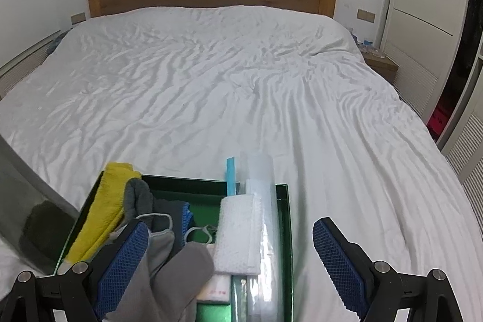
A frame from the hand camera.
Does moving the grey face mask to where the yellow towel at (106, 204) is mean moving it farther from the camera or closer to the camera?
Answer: farther
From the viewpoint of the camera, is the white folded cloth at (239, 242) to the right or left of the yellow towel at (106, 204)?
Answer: right
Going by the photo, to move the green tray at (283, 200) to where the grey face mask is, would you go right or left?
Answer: left
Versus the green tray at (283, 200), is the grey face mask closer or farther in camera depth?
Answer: closer
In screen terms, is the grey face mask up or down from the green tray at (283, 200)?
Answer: down
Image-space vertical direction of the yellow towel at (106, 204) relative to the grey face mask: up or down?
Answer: up
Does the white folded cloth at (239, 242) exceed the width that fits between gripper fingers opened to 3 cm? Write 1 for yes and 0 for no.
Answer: 1
